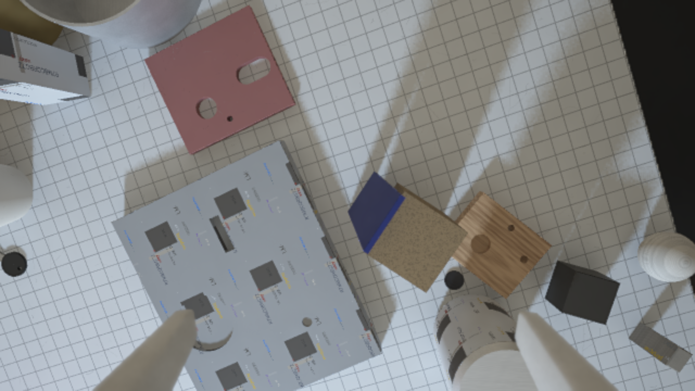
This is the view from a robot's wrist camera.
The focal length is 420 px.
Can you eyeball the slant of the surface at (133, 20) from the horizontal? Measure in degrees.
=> 88°.
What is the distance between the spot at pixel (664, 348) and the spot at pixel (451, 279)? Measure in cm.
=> 17.9 cm.
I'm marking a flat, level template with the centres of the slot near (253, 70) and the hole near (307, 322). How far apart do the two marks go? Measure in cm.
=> 23.8 cm.
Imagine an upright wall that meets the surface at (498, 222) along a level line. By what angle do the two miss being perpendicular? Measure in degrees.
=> 0°.
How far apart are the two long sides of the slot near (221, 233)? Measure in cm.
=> 1.0 cm.
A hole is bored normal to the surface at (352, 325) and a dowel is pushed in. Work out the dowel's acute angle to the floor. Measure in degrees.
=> 90°.
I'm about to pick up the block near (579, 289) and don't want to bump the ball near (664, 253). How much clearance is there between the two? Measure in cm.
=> 2.9 cm.
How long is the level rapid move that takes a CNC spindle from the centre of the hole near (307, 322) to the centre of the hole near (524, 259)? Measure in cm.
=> 20.6 cm.
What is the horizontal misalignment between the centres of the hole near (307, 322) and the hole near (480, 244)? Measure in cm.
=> 17.5 cm.
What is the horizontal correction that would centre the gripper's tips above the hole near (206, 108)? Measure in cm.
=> 17.7 cm.
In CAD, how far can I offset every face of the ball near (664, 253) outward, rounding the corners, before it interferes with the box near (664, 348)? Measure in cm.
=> 4.6 cm.
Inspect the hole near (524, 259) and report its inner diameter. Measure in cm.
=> 0.7 cm.
